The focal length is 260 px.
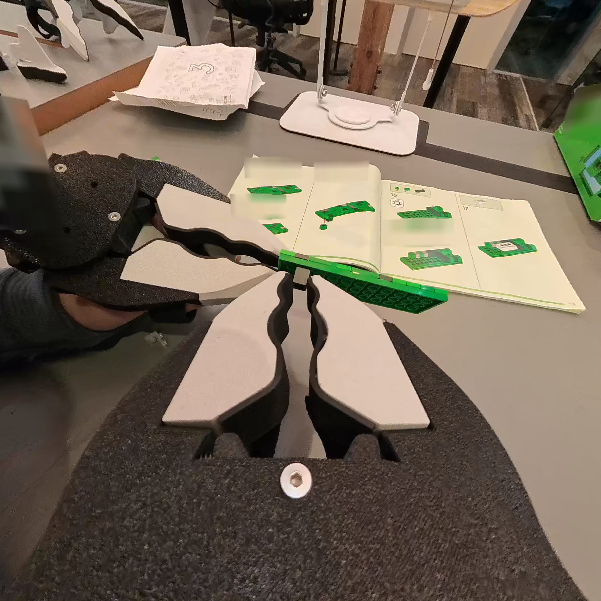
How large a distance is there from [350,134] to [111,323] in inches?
16.97

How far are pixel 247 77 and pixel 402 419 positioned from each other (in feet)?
1.79

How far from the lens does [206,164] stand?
1.192 feet

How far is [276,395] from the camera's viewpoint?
0.07m

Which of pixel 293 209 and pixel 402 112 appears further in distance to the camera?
pixel 402 112

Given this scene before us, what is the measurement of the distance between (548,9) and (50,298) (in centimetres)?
417.9

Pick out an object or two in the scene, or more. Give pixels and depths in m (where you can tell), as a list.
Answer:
- white paper bag [195, 81]: 0.401 m
- open instruction booklet [427, 242]

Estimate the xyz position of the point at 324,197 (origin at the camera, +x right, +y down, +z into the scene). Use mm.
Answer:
(29, -126, 324)

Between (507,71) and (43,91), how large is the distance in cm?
401.4

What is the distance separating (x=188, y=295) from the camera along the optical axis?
0.455 ft

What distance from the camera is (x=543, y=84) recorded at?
2.57 meters

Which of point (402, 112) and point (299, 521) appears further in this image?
point (402, 112)

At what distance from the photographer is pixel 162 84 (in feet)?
1.34

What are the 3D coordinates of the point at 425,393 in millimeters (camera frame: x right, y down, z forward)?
(33, 25, 71)

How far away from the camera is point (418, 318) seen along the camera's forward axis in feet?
0.82

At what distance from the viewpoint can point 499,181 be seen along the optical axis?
387 mm

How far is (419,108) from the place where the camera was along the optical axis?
50.9cm

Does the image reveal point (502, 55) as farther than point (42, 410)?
Yes
